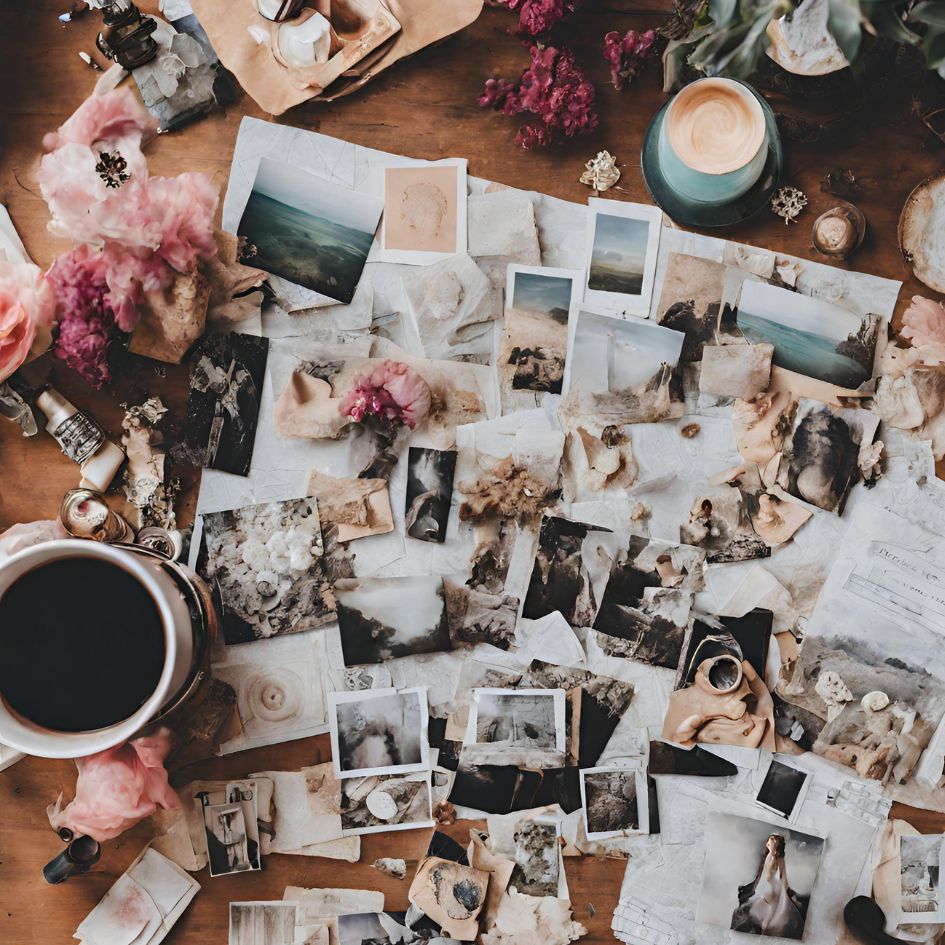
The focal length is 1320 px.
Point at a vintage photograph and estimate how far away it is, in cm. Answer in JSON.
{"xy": [308, 229], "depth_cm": 103.4}
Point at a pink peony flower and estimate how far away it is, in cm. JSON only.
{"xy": [119, 788], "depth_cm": 97.1}
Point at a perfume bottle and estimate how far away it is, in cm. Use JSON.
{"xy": [81, 440], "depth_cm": 102.0}
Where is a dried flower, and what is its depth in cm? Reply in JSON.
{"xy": [546, 97], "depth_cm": 101.4}
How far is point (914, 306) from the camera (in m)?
1.020
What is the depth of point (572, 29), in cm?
103.4
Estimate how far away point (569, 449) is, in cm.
103.4
